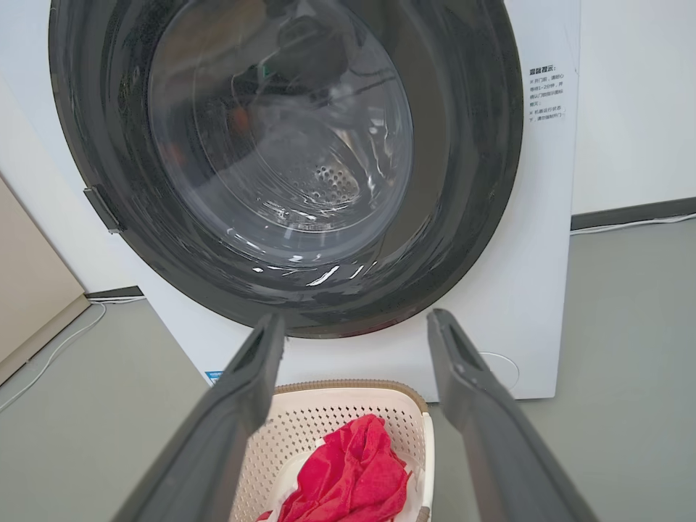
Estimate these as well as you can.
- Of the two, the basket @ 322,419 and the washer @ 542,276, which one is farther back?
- the basket
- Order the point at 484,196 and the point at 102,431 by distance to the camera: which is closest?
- the point at 484,196
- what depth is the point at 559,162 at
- about 343 mm
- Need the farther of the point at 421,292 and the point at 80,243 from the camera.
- the point at 80,243
